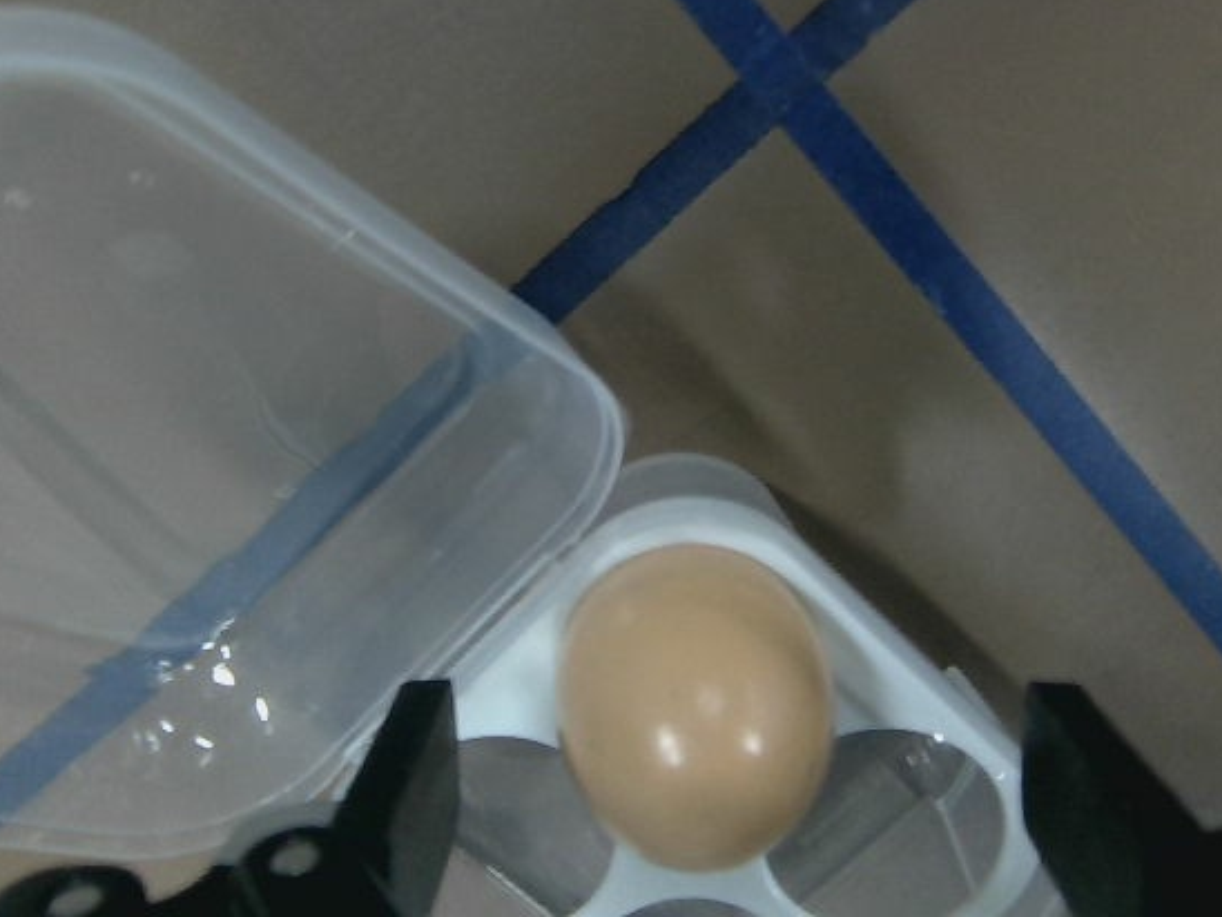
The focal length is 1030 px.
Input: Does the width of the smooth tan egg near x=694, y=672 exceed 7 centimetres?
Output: No
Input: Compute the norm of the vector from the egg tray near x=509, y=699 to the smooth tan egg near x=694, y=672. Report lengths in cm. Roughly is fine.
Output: 4
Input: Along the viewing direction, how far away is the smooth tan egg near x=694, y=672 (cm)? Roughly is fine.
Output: 14
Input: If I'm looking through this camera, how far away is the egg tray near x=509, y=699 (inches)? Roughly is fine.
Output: 6
